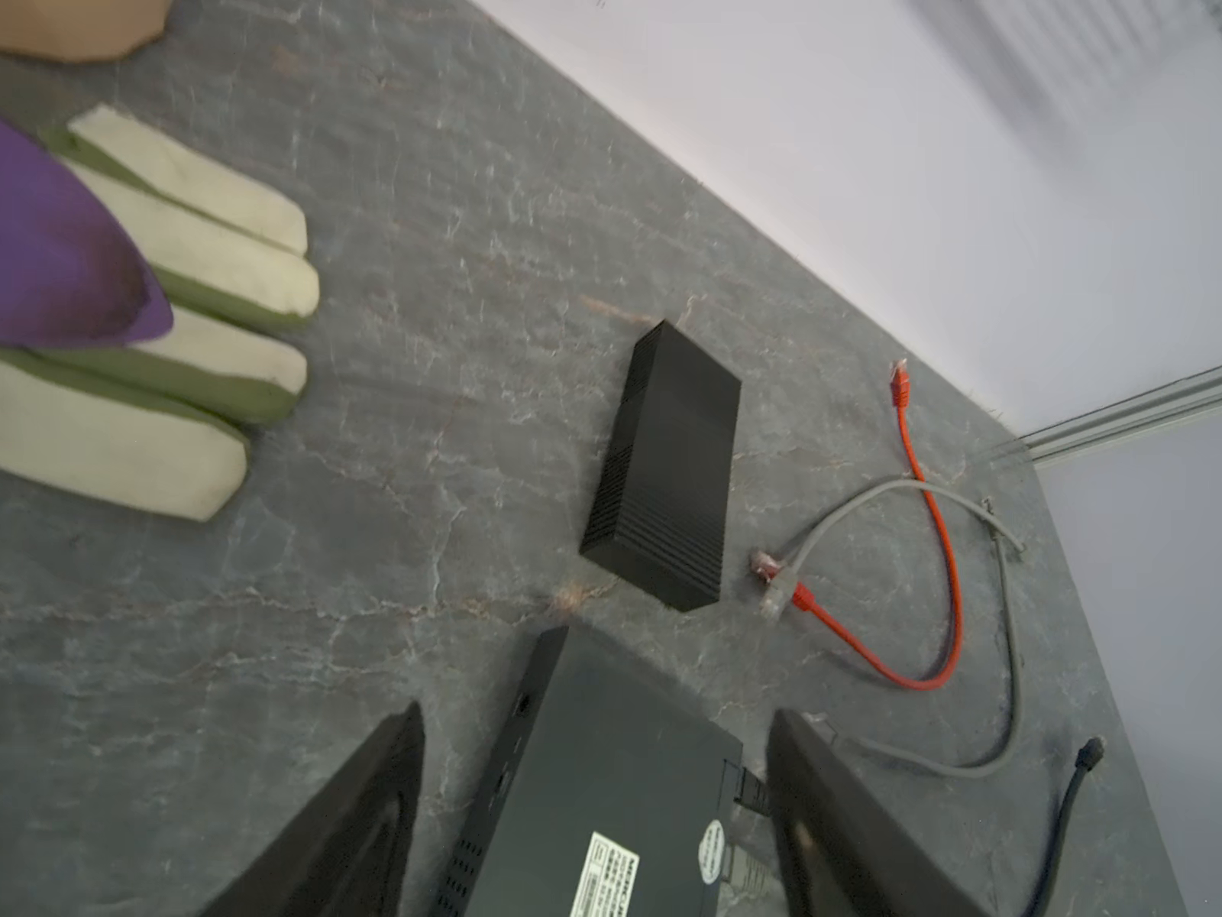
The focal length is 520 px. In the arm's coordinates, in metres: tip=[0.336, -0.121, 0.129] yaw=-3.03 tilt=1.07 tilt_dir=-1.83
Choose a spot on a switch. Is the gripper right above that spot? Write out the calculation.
Switch: pixel (603, 795)
Going straight down, the gripper lands at: (394, 751)
Offset right in the picture: about 0.070 m
Offset up in the picture: about -0.014 m
Picture right, in the arm's axes = (cos(yaw), sin(yaw)) = (cos(-3.03), sin(-3.03)) = (-0.994, -0.111)
Picture up, in the arm's axes = (-sin(yaw), cos(yaw)) = (0.111, -0.994)
Move = offset right * picture right + offset up * picture up = 0.070 * (-0.994, -0.111) + (-0.014) * (0.111, -0.994) = (-0.071, 0.006) m
Target = tip + move = (0.336, -0.121) + (-0.071, 0.006) = (0.265, -0.115) m
Length of the move = sqrt((-0.071)^2 + 0.006^2) = 0.071 m
Lined up (within 0.02 m)? 0.071 >= 0.02, so no
